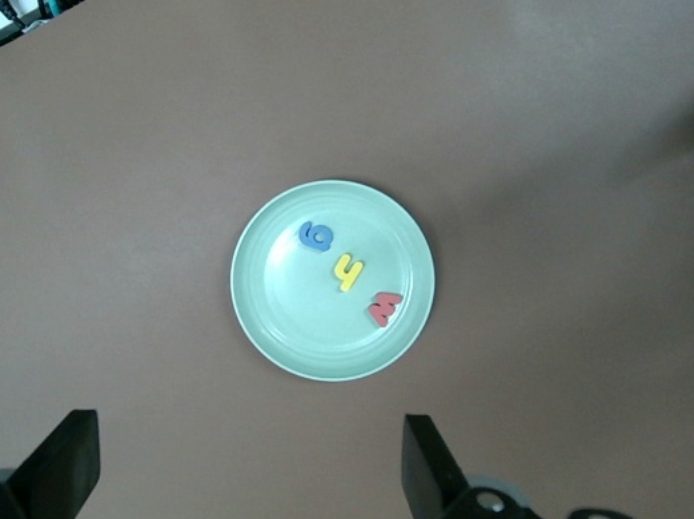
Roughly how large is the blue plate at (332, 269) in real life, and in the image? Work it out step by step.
Real size ≈ 19.8 cm
Opposite edges: (231, 281), (433, 281)
Size in the image = 433 - 231 = 202 px
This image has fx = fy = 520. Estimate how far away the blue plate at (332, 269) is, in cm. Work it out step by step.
Depth = focal length × real size / size in the image = 520 × 19.8 / 202 = 51.0 cm
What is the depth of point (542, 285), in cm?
51.4
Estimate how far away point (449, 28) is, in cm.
50.0
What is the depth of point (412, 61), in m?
0.506
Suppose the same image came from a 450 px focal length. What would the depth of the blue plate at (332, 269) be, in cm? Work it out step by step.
Depth = focal length × real size / size in the image = 450 × 19.8 / 202 = 44.1 cm
